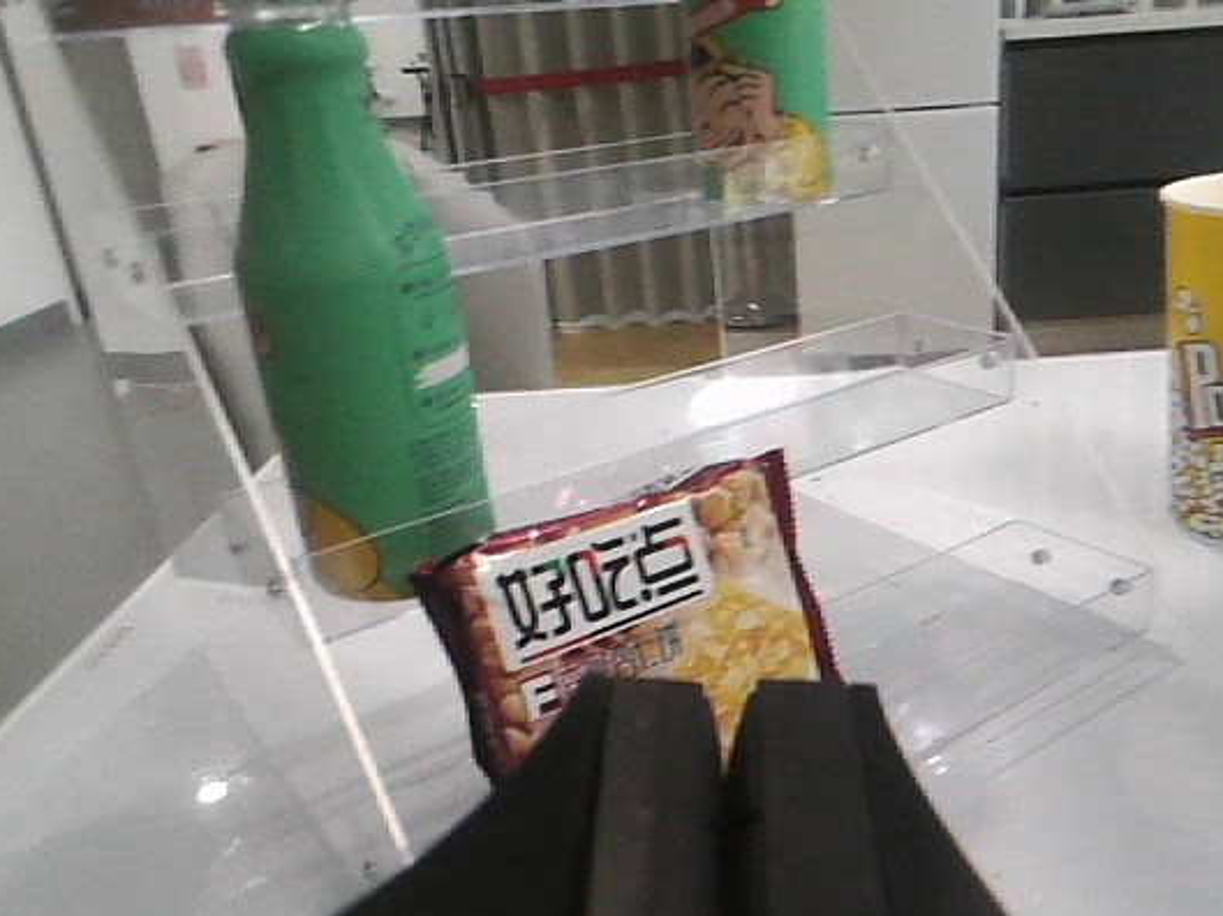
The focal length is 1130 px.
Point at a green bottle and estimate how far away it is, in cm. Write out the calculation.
Pixel: (341, 255)
Edge pixels: (249, 316), (449, 268)
Span in the image = √((449 - 249)² + (316 - 268)²) = 206 px
Actual span ≈ 6.2 cm
Distance = focal length × actual span / span in the image = 1130 × 6.2 / 206 = 34.0 cm
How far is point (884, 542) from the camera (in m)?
0.635
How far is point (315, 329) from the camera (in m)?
0.345
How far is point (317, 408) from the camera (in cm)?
35.5
